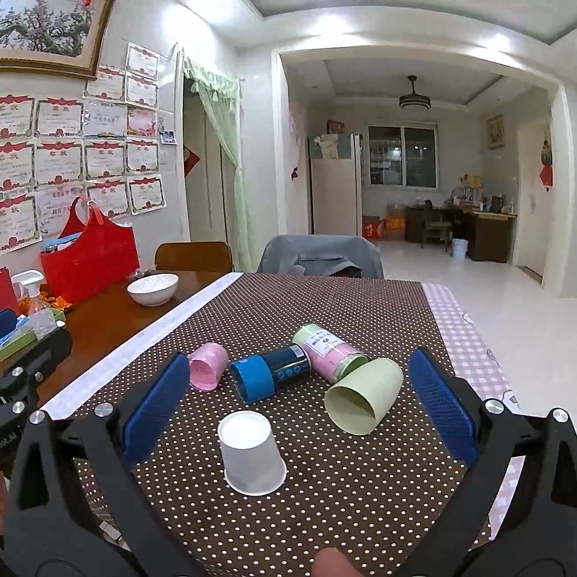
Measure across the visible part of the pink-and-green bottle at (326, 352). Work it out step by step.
Physical span ~ 6.5 cm
Opposite edges: (313, 369), (339, 337)
Span in pixels = sqrt((339 - 313)**2 + (369 - 337)**2) = 41 px
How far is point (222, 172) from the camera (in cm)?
239.1
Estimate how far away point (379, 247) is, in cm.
416.0
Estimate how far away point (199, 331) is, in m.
0.589
